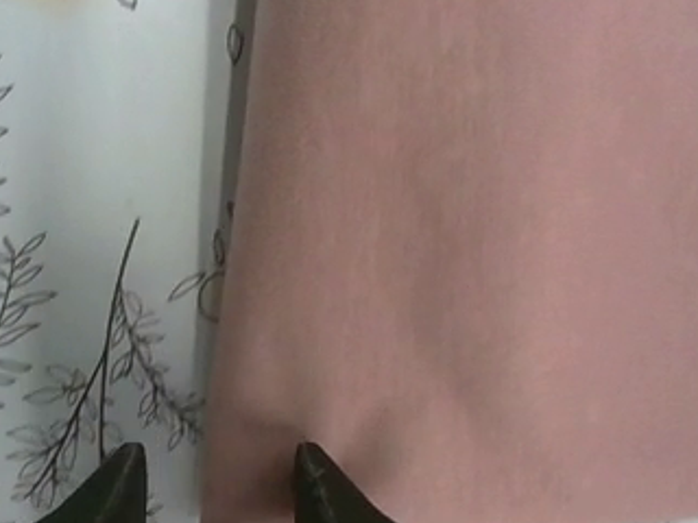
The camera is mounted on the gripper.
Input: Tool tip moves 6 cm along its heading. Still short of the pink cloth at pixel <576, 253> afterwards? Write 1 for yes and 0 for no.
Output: 0
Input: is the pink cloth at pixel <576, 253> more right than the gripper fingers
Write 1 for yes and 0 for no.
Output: 1
